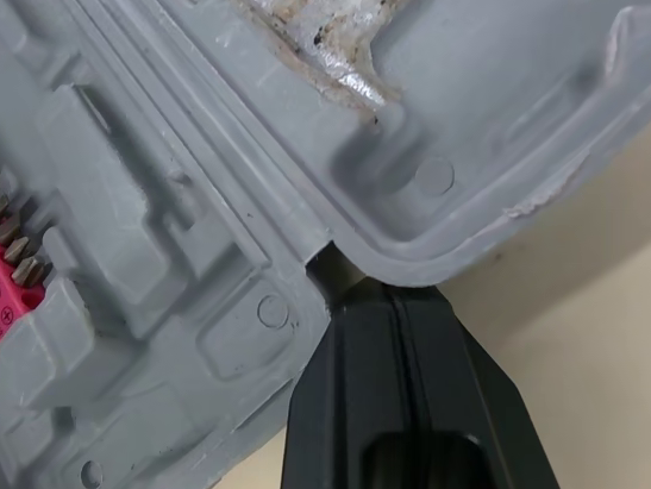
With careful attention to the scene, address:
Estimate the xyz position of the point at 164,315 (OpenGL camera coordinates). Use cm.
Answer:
(-3.8, -1.7, -11.3)

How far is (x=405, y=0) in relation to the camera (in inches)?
3.86

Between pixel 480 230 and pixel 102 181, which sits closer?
pixel 480 230

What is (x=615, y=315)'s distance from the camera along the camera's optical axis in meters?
0.084

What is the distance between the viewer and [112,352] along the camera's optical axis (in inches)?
4.47

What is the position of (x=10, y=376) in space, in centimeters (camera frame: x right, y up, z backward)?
(-7.9, -3.3, -11.9)

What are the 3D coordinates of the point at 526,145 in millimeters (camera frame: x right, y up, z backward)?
(36, 18, -82)

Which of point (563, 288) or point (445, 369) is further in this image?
point (563, 288)

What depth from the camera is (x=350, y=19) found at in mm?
102

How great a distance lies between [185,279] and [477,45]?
79 millimetres

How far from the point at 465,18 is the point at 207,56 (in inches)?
2.21

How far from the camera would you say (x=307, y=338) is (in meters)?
0.084

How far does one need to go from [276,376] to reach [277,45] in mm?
68

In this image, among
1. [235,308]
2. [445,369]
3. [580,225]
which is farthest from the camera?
[235,308]

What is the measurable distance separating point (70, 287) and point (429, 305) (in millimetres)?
88

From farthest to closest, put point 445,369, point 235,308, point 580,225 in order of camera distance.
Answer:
point 235,308
point 580,225
point 445,369

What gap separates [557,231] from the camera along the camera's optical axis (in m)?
0.088

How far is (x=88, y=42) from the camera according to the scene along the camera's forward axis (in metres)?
0.122

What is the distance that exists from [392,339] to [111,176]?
79 mm

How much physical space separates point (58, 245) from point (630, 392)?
134 millimetres

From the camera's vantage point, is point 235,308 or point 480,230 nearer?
point 480,230

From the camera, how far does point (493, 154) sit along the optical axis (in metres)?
0.086

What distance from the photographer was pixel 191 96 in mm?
105
